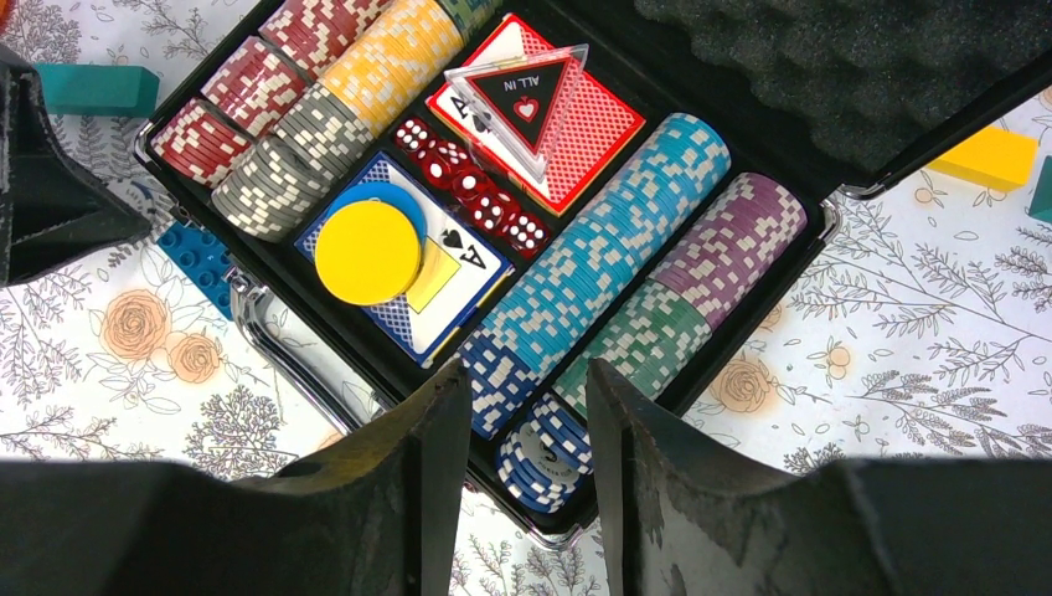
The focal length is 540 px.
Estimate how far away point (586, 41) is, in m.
0.261
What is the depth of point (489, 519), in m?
0.272
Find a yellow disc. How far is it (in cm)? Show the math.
Pixel: (366, 253)
Opposite edges: (320, 277), (413, 230)
Apparent size = √((413 - 320)² + (277 - 230)²) = 104 px
Actual size ≈ 4.9 cm
Depth = focal length · actual size / apparent size = 540 · 4.9 / 104 = 25.4 cm
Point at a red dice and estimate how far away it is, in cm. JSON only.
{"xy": [524, 230], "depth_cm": 26.2}
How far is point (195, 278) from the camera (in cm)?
28.6
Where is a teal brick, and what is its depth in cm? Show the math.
Pixel: (89, 90)
Opposite edges: (95, 114), (97, 66)
Apparent size = √((97 - 95)² + (114 - 66)²) = 48 px
Actual size ≈ 2.8 cm
Depth = focal length · actual size / apparent size = 540 · 2.8 / 48 = 31.5 cm
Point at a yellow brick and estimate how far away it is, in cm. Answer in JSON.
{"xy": [991, 160], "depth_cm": 27.1}
